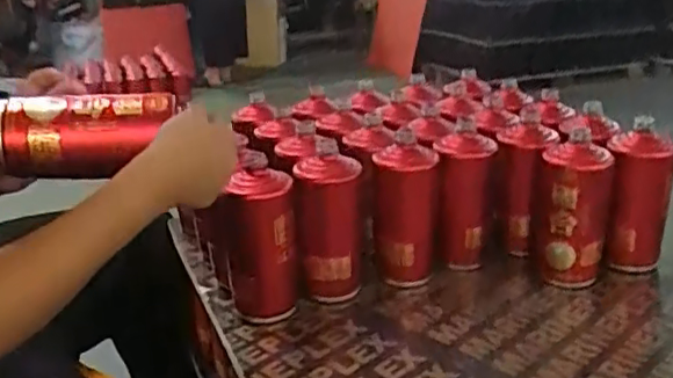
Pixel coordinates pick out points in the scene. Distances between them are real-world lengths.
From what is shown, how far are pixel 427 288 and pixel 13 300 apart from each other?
48.5cm

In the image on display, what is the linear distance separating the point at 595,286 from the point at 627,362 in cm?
16.1

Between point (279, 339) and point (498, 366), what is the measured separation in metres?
0.237

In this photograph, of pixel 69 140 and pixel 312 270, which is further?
pixel 312 270

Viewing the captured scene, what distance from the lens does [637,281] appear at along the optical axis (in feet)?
2.893

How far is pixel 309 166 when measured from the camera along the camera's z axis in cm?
80.3

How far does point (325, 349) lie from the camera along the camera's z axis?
29.43 inches

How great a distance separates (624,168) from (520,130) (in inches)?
5.37

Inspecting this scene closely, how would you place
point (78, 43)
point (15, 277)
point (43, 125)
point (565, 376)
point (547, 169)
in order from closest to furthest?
point (15, 277) → point (43, 125) → point (565, 376) → point (547, 169) → point (78, 43)

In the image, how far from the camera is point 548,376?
2.312 ft

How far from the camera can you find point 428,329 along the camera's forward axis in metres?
0.775

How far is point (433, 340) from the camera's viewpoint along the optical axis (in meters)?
0.757

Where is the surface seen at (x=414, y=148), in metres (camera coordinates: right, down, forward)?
(0.094, -0.048, 0.832)

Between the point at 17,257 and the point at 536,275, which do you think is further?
the point at 536,275

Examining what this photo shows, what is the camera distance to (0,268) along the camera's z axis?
534 mm

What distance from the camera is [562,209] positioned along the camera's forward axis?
0.828m

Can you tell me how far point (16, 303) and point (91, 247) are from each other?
2.78 inches

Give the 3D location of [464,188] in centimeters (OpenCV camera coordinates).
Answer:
(16.4, -0.1, 88.5)

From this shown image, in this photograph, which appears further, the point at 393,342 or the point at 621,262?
the point at 621,262

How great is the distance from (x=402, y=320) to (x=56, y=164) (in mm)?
406

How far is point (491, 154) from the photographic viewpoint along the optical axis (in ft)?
2.856

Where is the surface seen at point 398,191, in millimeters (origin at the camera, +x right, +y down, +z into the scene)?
(75, 3, 836)

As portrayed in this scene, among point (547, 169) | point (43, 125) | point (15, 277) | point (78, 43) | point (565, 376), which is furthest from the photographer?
point (78, 43)
